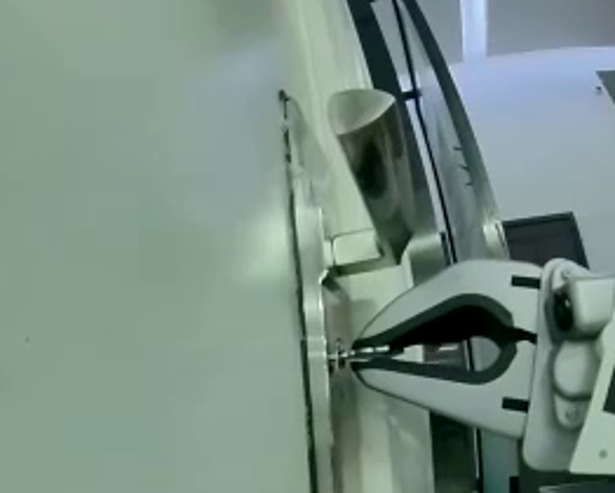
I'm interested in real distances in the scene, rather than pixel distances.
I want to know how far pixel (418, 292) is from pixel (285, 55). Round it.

The distance is about 25 centimetres.

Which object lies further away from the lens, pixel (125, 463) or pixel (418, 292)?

Pixel (418, 292), I'd say.

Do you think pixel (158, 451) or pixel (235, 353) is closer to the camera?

pixel (158, 451)

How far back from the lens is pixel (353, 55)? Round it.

The camera is 47 centimetres from pixel (353, 55).

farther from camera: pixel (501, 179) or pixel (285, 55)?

It would be pixel (501, 179).

